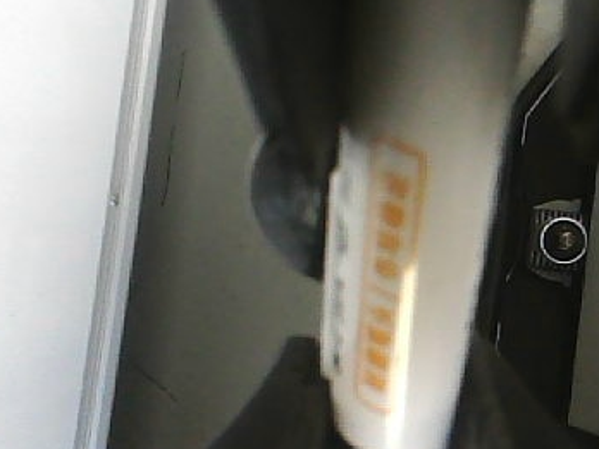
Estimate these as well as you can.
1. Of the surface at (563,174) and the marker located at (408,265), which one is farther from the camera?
The surface at (563,174).
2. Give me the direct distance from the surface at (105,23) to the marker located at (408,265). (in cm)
34 cm.
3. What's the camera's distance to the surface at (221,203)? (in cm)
107 cm.
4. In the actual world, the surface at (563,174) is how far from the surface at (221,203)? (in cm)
42 cm.
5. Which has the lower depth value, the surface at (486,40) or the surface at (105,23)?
The surface at (486,40).
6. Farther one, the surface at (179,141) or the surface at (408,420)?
The surface at (179,141).
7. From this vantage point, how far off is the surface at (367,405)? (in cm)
9 cm.
